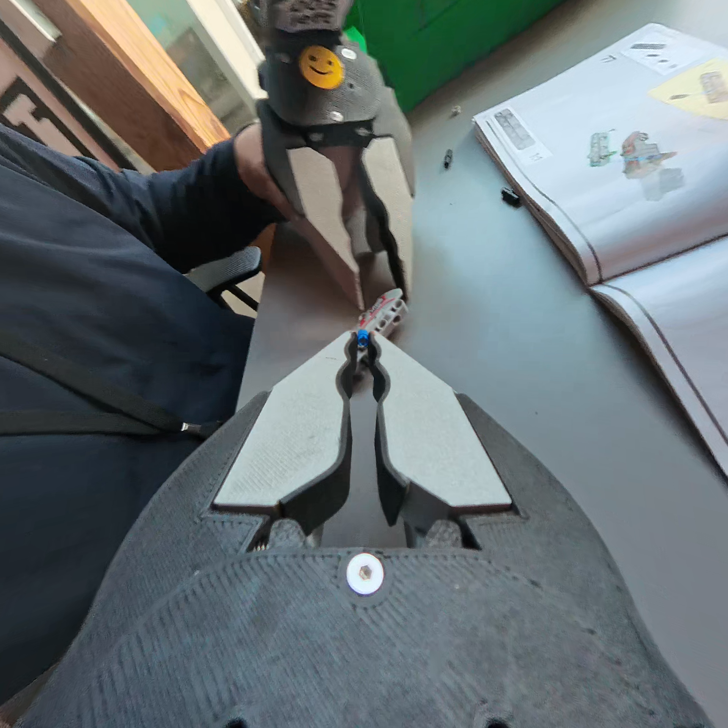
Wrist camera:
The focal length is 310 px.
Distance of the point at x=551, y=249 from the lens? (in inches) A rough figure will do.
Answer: 7 inches
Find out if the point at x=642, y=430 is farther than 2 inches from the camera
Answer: yep
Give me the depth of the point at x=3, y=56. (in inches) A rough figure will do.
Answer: 20 inches
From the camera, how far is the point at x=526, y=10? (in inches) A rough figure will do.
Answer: 11 inches
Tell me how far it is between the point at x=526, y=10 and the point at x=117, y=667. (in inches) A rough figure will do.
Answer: 19 inches
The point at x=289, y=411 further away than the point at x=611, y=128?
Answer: nope
